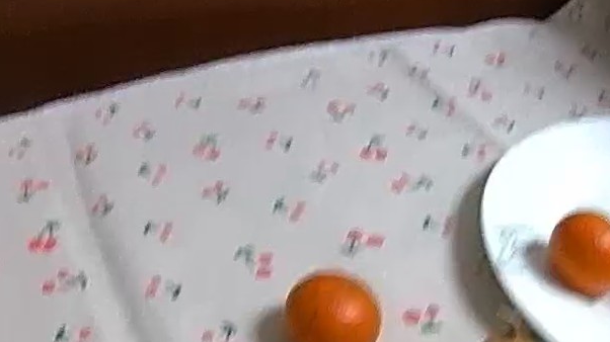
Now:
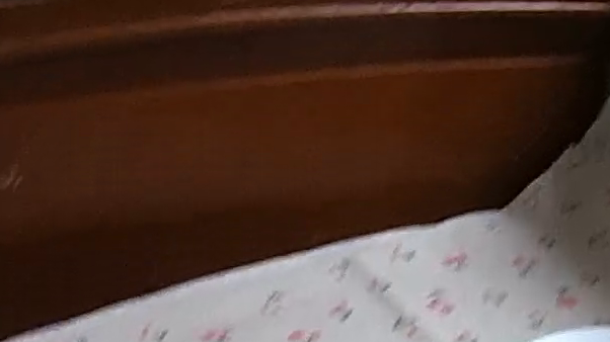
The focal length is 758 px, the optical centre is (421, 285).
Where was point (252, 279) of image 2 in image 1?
[291, 61]
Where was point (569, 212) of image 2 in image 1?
out of view
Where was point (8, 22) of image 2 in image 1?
out of view
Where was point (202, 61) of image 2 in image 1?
out of view
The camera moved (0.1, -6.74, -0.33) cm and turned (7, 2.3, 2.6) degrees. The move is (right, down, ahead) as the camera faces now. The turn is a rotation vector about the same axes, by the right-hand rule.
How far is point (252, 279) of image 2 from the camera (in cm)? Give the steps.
In image 1: (291, 61)
Lens distortion: too large to triangulate
Estimated depth ≈ 41.3 cm
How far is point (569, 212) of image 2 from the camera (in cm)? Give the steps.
In image 1: out of view, so can't triangulate
Estimated depth ≈ 49.0 cm
